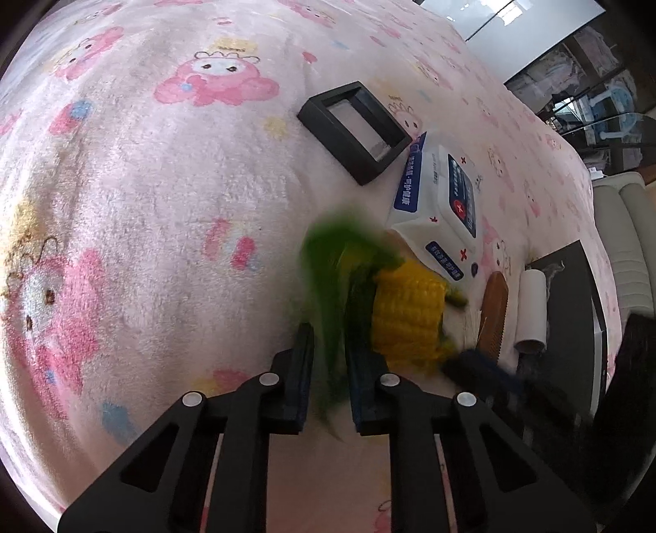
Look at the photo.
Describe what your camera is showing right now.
A black two-jaw gripper is over a pink cartoon-print blanket, near a blurry green object, a yellow corn-like item, a white and blue packet, a black rectangular frame and a few other small things.
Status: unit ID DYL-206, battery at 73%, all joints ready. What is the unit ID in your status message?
The unit ID is DYL-206.
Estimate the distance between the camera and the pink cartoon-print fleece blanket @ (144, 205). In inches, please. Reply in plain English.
I'd say 3.6 inches.
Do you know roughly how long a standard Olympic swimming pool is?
An Olympic swimming pool is 50 metres long.
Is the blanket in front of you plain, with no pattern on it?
No, it is printed with cartoon characters.
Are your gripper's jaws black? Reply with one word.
Yes
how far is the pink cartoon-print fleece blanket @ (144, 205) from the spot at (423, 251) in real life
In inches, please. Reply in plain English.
They're about 6.1 inches apart.
